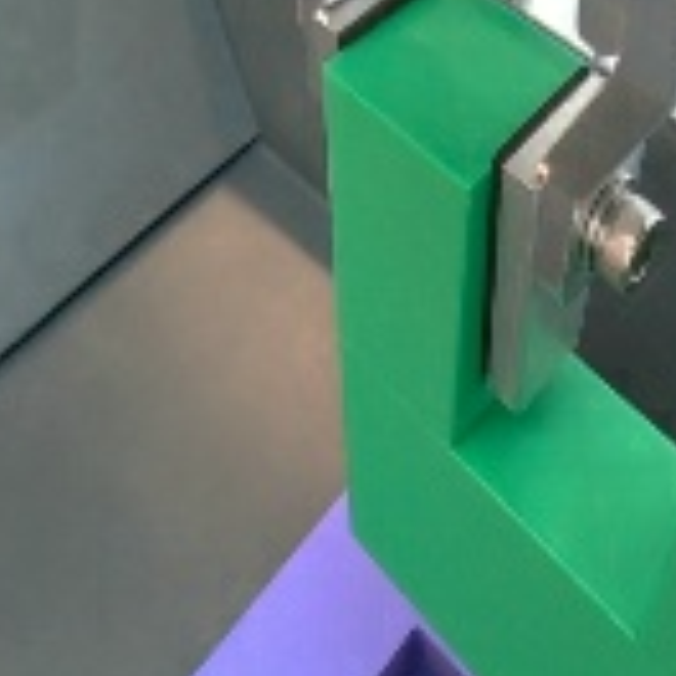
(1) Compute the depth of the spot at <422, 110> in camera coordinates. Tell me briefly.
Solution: The z-distance from the camera to the spot at <422, 110> is 123mm.
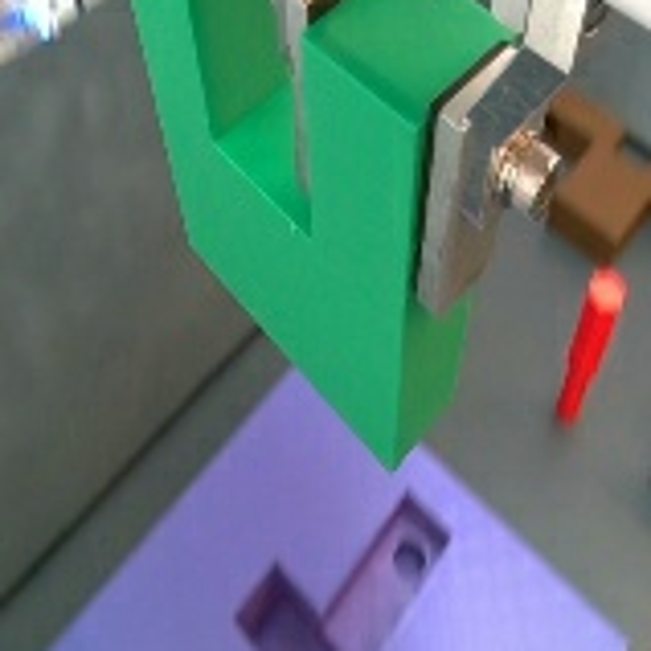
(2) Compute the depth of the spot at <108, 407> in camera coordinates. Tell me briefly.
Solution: The z-distance from the camera to the spot at <108, 407> is 439mm.
